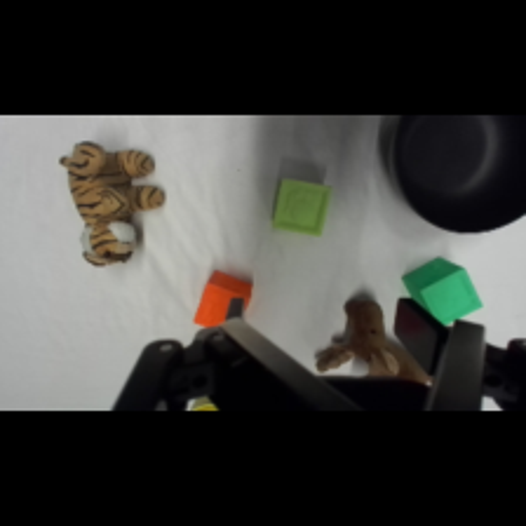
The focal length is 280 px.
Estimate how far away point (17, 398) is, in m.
0.44
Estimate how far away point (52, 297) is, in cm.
39.5
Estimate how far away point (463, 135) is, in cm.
33.2
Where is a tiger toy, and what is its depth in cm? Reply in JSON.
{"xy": [109, 200], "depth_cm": 28.4}
